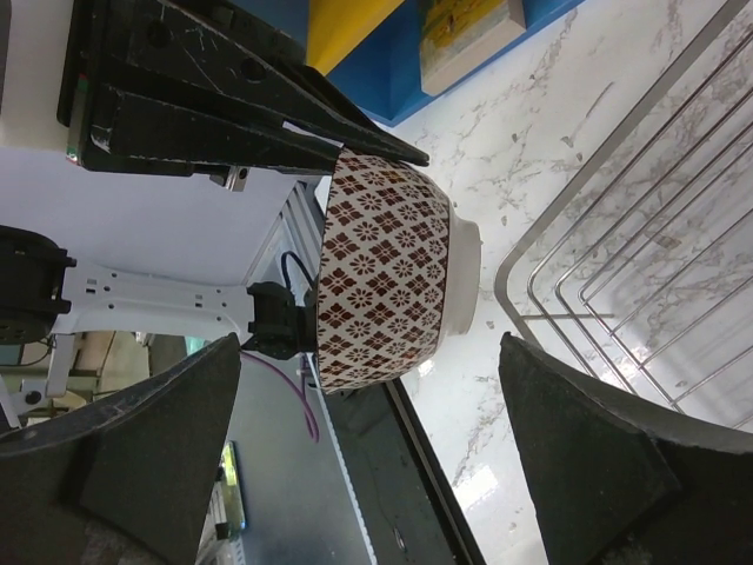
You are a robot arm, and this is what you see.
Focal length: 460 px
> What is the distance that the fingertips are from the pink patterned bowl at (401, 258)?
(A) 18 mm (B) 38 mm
B
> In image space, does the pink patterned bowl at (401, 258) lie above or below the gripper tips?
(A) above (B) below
A
